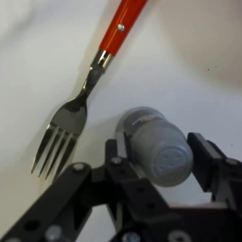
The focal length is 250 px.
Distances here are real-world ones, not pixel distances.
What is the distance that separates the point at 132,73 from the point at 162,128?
6.6 centimetres

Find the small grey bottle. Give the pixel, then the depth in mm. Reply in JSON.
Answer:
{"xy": [162, 154], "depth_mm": 134}

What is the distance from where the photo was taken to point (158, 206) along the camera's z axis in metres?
0.09

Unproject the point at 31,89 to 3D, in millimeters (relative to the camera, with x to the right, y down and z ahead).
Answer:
(-70, -25, 190)

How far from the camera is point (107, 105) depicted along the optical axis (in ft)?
0.65

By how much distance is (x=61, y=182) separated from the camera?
106mm

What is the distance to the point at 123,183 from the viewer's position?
10.3 centimetres

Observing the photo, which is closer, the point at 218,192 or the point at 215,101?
the point at 218,192

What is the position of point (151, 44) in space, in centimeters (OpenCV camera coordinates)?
(2.3, -6.0, 19.2)

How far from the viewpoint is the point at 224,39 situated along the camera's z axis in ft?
0.64

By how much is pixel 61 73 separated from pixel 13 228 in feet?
0.43

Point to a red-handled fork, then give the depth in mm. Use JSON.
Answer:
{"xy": [75, 116], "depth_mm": 194}

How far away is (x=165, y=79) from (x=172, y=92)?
0.01 metres

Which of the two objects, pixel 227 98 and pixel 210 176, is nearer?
pixel 210 176

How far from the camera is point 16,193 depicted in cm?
20.4

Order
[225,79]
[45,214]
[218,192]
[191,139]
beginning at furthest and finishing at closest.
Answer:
[225,79], [191,139], [218,192], [45,214]

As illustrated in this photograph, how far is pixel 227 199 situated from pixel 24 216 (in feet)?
0.26

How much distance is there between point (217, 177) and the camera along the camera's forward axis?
0.418 ft

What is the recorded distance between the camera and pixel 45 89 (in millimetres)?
191
